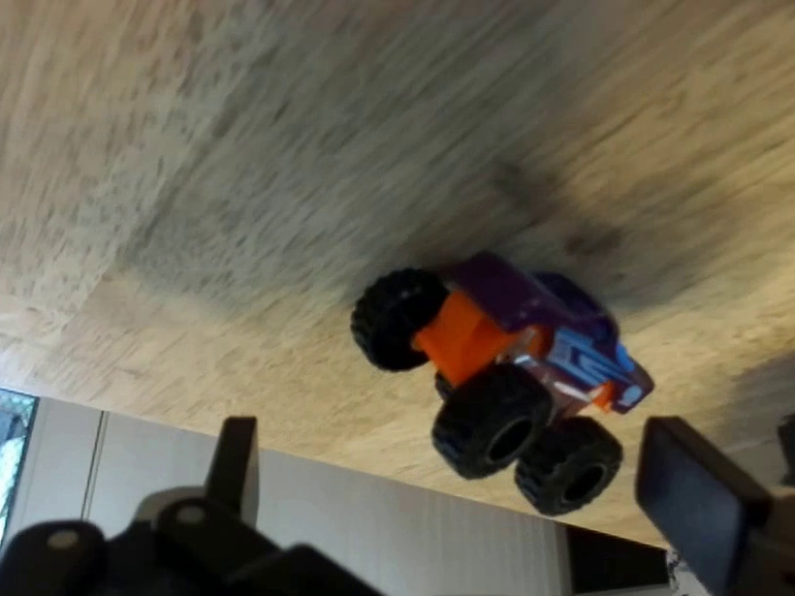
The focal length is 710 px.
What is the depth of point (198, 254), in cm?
18.5
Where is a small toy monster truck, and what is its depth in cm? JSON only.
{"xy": [513, 332], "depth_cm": 16.4}
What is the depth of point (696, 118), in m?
0.14
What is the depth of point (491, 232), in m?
0.17
